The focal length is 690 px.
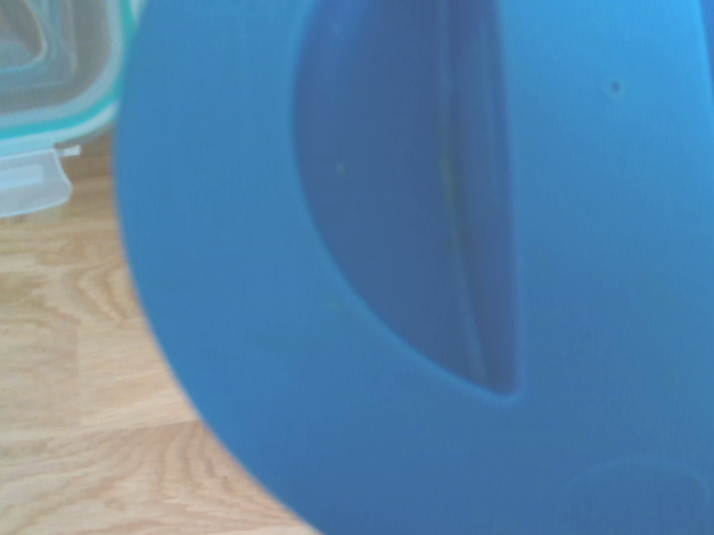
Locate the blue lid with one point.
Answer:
[334,281]

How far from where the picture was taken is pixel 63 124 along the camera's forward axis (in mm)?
272

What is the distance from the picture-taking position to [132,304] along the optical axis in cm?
32.9

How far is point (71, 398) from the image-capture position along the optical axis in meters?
0.322

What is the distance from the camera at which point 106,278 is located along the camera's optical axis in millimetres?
330

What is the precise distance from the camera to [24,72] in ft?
0.914

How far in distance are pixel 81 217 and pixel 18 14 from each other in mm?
95

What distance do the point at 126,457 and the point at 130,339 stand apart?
0.175 feet

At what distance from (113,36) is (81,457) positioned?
7.30 inches

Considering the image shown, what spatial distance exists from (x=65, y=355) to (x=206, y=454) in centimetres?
8.0

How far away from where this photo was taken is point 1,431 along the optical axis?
0.319m

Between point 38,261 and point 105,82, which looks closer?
point 105,82

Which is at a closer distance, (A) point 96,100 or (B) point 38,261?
(A) point 96,100

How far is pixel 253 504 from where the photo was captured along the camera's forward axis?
0.318 metres

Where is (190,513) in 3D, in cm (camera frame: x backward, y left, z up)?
(-31.6, 7.5, -11.2)

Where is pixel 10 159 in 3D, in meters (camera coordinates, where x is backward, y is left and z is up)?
(-0.275, 0.136, 0.043)

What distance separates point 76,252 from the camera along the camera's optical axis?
0.331 m
